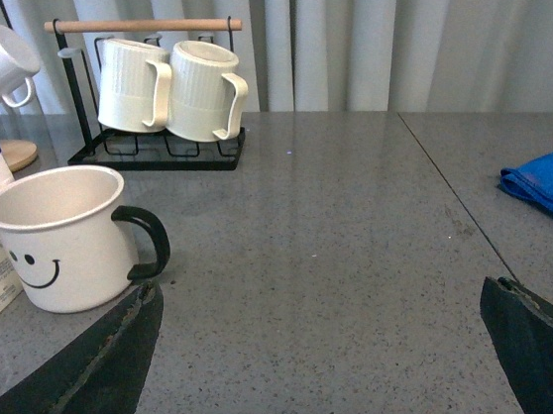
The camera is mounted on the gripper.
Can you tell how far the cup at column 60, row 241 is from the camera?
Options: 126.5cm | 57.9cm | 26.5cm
26.5cm
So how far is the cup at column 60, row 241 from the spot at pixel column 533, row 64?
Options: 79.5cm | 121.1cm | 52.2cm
79.5cm
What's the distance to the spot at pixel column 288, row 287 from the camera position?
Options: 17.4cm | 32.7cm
32.7cm
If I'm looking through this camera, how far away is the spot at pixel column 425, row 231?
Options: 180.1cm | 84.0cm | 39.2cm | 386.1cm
39.2cm
